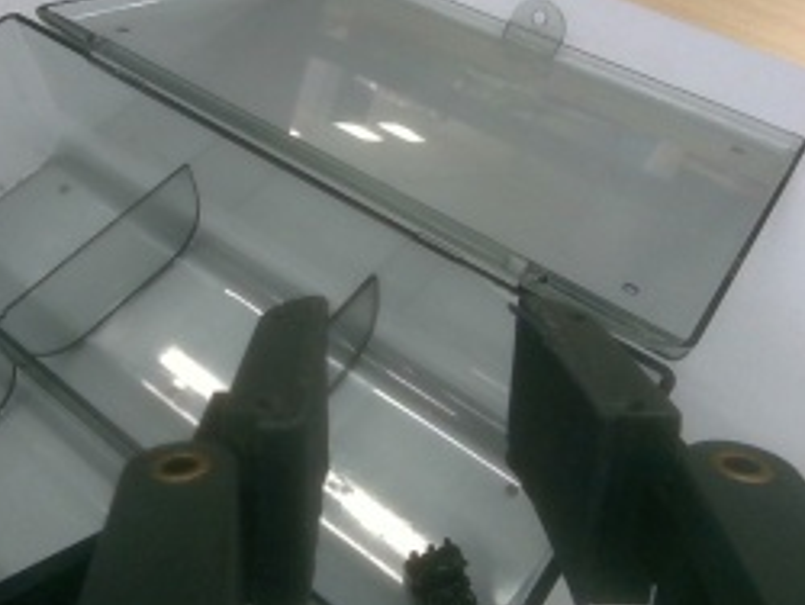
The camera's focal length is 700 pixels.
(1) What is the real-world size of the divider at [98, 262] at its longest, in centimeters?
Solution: 5.7 centimeters
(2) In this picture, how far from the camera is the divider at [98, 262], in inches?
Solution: 6.6 inches
